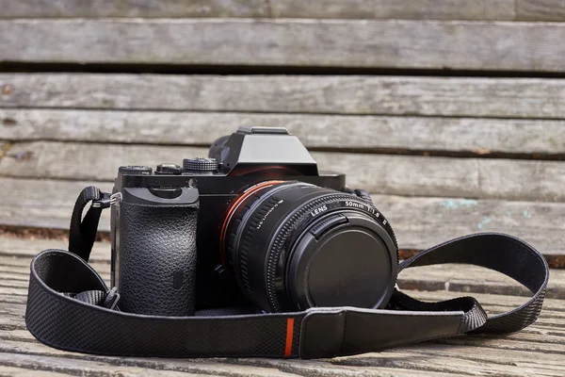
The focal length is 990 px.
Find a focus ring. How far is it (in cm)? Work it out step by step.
Pixel: (293, 226)
Edges: (266, 270), (362, 199)
Apparent size = √((362 − 266)² + (270 − 199)²) = 119 px
Real size ≈ 5.3 cm
Depth = focal length × real size / apparent size = 990 × 5.3 / 119 = 44.1 cm
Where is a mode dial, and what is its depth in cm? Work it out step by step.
Pixel: (201, 165)
Edges: (183, 164), (218, 165)
Apparent size = √((218 − 183)² + (165 − 164)²) = 35 px
Real size ≈ 1.8 cm
Depth = focal length × real size / apparent size = 990 × 1.8 / 35 = 50.9 cm
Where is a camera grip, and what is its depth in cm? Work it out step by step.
Pixel: (157, 259)
Edges: (157, 314), (158, 205)
Apparent size = √((158 − 157)² + (314 − 205)²) = 109 px
Real size ≈ 5.1 cm
Depth = focal length × real size / apparent size = 990 × 5.1 / 109 = 46.3 cm
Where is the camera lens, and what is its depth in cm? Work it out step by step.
Pixel: (309, 247)
Edges: (222, 230), (395, 266)
Apparent size = √((395 − 222)² + (266 − 230)²) = 177 px
Real size ≈ 8.0 cm
Depth = focal length × real size / apparent size = 990 × 8.0 / 177 = 44.7 cm
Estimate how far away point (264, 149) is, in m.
0.51
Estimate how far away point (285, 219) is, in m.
0.45
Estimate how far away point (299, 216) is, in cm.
44.5
